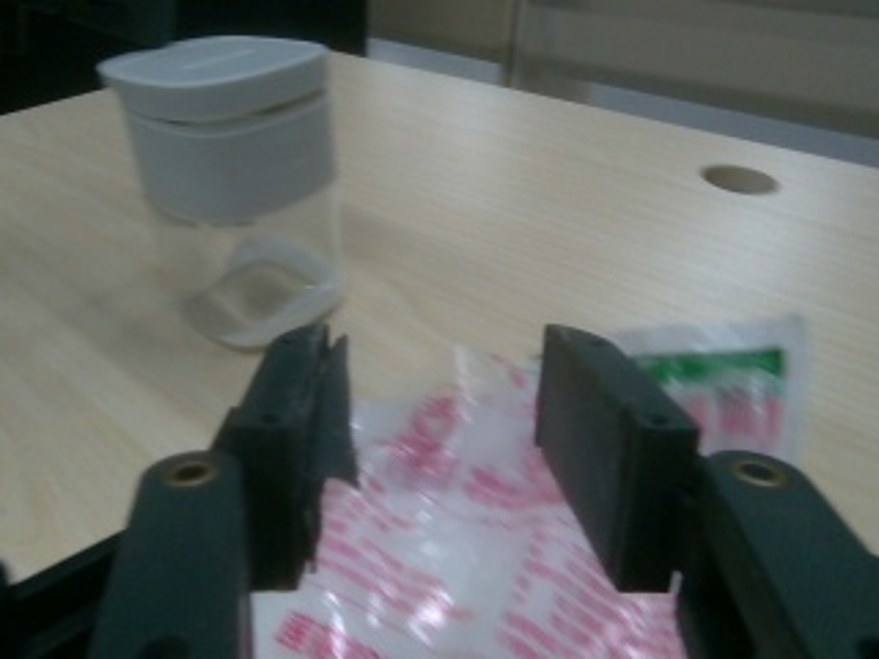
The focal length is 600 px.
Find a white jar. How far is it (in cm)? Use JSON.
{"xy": [221, 94], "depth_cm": 20.6}
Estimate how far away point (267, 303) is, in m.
0.263
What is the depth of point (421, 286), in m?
0.314
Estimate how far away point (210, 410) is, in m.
0.245
